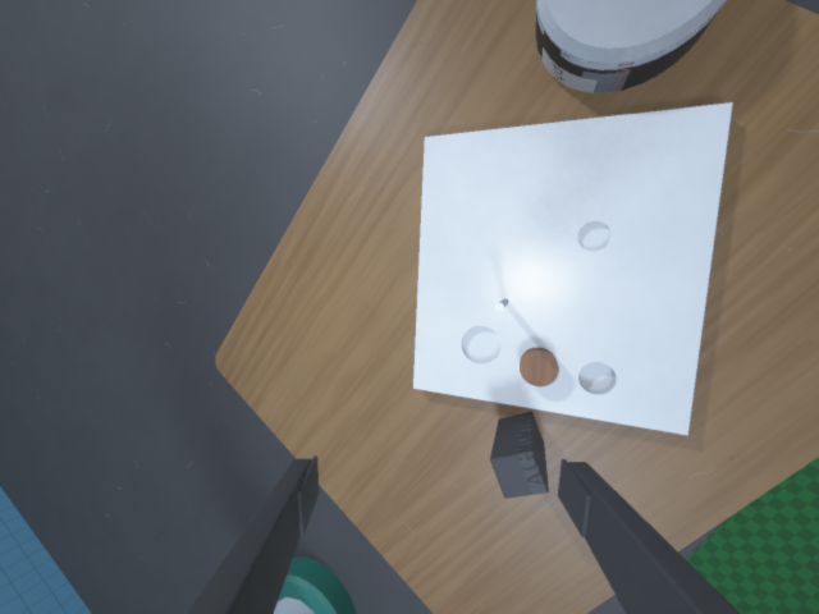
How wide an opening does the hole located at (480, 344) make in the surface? 0.025 metres
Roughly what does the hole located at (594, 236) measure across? 0.017 metres
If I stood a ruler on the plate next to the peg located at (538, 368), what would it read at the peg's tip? 0.010 metres
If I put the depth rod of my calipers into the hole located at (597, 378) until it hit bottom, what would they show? 0.009 metres
